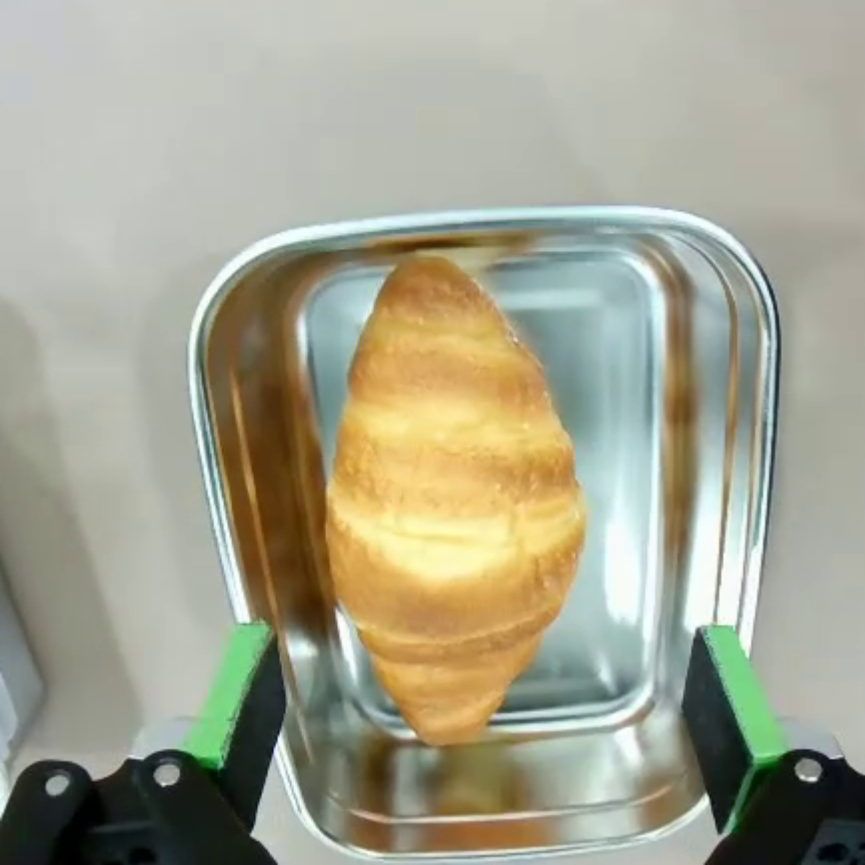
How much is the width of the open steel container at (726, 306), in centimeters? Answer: Maybe 13.1 centimeters.
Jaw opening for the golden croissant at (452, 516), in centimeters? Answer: My estimate is 6.6 centimeters.
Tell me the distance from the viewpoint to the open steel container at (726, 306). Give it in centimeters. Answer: 16.1 centimeters or so.
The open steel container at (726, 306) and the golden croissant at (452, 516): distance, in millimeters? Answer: Around 80 millimeters.
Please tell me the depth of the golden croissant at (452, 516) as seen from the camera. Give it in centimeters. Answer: Its depth is about 16.5 centimeters.
